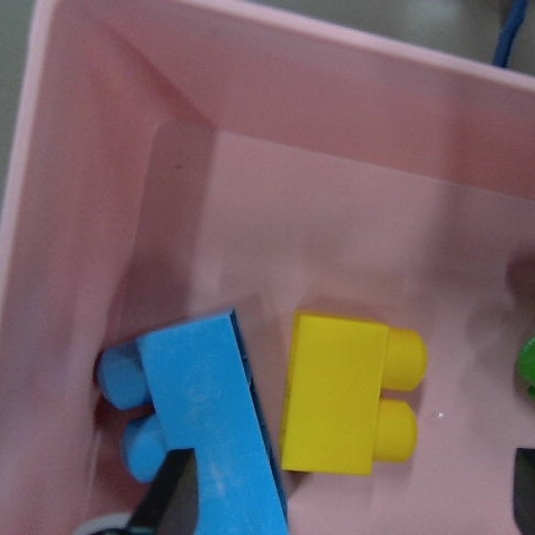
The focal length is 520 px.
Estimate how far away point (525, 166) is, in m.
0.225
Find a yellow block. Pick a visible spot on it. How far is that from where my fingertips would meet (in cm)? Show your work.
Where the fingertips would meet: pixel (359, 455), depth: about 16.0 cm
Yellow block: pixel (340, 428), depth: about 24.2 cm
Ahead = object depth - fingertip depth = 24.2 - 16.0 = 8.2 cm
Right of the fingertips: about -0.3 cm
Down from the fingertips: about 1.7 cm
Straight-line distance = sqrt(ahead^2 + right^2 + down^2) = sqrt(8.2^2 + (-0.3)^2 + 1.7^2) = 8.4 cm
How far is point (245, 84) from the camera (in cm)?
19.2
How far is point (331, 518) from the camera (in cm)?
27.6
